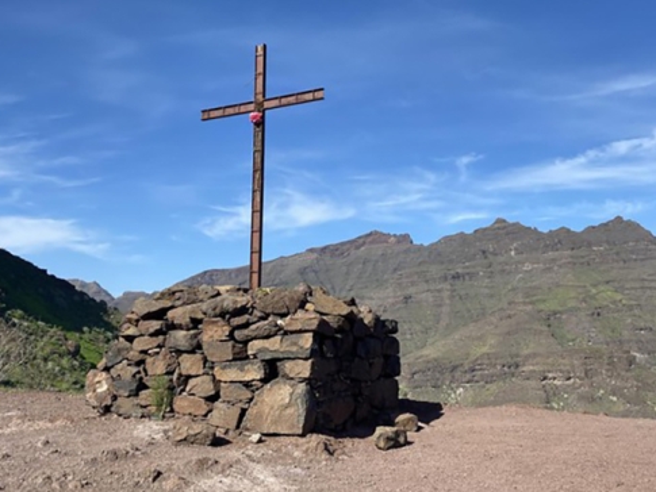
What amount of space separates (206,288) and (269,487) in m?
6.17

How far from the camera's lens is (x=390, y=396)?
15.2 m

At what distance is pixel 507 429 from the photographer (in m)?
12.6

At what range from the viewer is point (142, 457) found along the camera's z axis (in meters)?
9.94

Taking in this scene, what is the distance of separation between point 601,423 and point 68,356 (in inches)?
1328

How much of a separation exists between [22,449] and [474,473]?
699cm

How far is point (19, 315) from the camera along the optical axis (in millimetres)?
49466

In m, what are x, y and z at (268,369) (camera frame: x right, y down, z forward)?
(-1.10, 2.31, 12.29)

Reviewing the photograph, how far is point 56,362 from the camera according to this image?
118ft

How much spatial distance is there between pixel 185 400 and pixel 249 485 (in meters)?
4.31

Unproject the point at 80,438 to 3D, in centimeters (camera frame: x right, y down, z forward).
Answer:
(-424, 330, 1144)

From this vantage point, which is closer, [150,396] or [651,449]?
[651,449]

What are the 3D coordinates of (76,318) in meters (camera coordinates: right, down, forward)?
(-23.33, 6.72, 62.01)

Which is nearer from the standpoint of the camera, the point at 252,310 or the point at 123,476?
the point at 123,476

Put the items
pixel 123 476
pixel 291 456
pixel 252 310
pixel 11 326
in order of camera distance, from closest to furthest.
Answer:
pixel 123 476 → pixel 291 456 → pixel 252 310 → pixel 11 326

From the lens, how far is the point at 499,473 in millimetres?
9419

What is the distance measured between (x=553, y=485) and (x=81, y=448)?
7.20m

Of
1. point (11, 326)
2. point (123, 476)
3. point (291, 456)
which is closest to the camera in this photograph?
point (123, 476)

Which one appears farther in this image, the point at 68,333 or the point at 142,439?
the point at 68,333

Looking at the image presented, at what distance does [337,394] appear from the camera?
12.9 m

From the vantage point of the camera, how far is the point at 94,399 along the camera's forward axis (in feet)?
46.5

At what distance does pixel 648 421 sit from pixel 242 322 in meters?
8.87

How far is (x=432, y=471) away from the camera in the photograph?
31.8 feet
